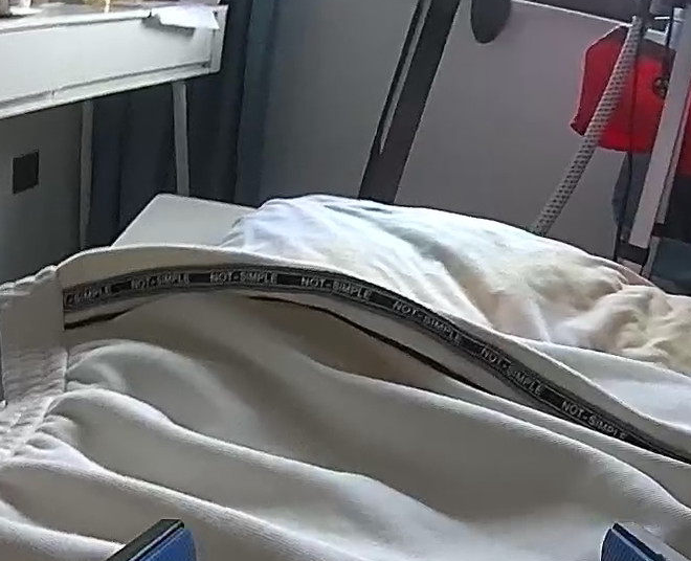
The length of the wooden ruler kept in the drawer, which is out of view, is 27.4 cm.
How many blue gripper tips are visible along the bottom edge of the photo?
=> There are two blue gripper tips visible.
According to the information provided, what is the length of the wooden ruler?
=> The wooden ruler is 27.4 cm long.
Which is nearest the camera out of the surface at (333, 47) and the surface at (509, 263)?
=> the surface at (509, 263)
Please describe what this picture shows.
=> The picture shows a pale garment with a dark band of repeated lettering spread out in front of the camera, with rumpled light fabric, a white table and a red item in the background.
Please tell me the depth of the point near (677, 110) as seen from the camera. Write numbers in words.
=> four feet
